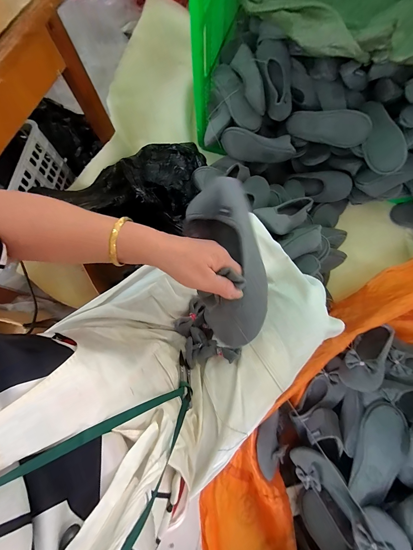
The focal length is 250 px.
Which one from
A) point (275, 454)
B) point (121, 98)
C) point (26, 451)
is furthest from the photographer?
point (121, 98)

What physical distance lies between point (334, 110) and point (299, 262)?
501 millimetres

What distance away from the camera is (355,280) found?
39.10 inches

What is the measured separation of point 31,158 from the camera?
76.2cm

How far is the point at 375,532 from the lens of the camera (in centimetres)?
54.4

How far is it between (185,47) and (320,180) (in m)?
0.84

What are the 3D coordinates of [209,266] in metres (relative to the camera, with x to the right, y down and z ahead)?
(0.003, -0.010, 0.298)

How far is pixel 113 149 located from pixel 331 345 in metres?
0.87

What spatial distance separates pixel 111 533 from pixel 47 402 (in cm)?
10.3

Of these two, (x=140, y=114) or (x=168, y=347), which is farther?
(x=140, y=114)

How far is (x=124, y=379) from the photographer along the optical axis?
28.5 centimetres

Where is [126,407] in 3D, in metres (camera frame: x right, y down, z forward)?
(-0.083, 0.137, 0.262)

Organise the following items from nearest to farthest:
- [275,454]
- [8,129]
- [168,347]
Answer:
[168,347]
[8,129]
[275,454]

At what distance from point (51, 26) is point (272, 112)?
1.857ft

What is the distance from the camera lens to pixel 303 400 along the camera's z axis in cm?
75.0

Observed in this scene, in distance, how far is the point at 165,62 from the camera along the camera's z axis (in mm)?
1077

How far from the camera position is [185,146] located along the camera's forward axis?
0.83 meters

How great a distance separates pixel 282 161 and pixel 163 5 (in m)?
0.88

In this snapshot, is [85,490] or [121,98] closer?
[85,490]

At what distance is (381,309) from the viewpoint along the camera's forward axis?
2.349ft

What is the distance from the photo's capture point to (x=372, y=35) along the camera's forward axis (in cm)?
67.0

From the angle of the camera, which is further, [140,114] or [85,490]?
[140,114]

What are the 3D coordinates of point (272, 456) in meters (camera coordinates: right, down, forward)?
(0.167, 0.459, 0.638)
